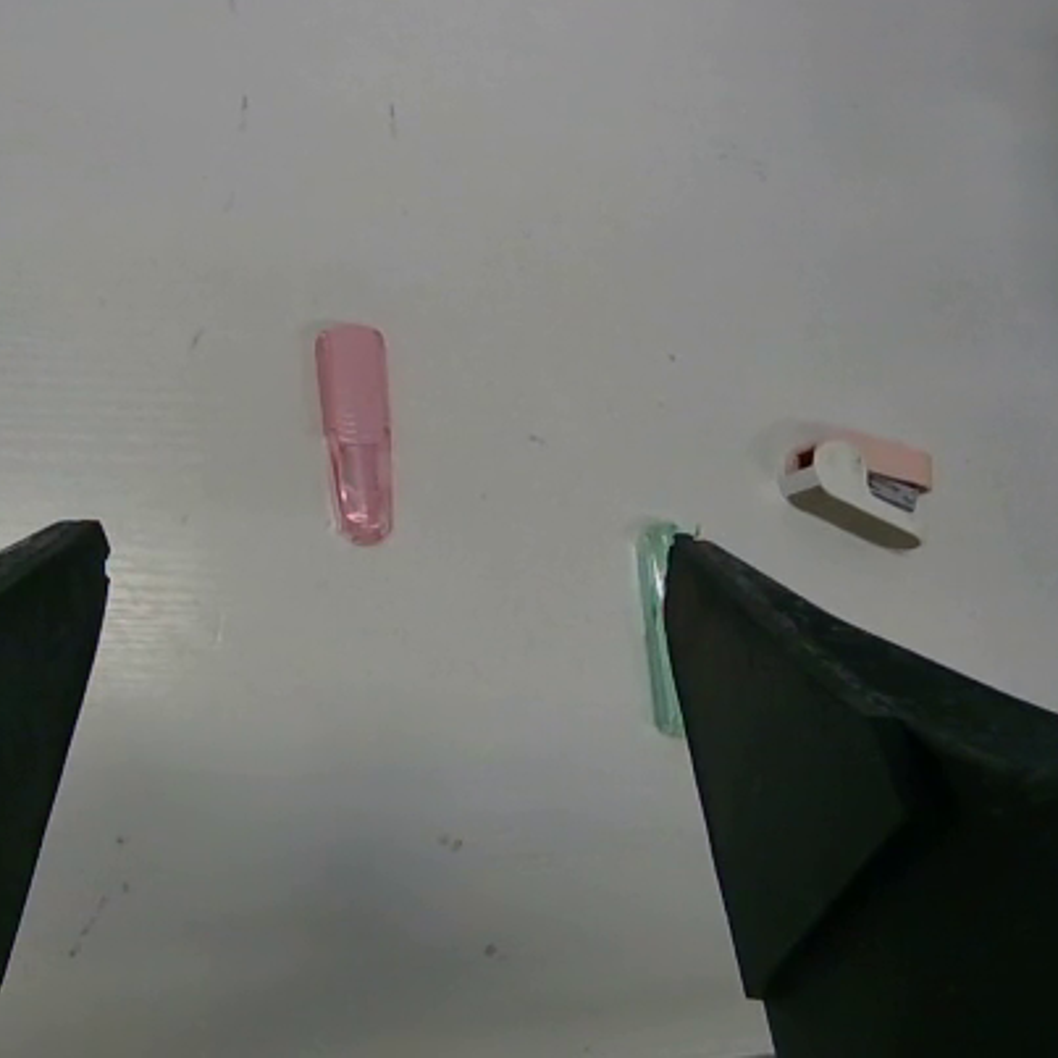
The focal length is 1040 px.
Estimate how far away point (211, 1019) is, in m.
0.342
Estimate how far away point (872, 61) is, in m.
0.530
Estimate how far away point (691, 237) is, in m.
0.472
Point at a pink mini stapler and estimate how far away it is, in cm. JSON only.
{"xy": [859, 481], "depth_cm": 43.4}
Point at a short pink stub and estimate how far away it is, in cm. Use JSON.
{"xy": [353, 376], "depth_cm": 40.1}
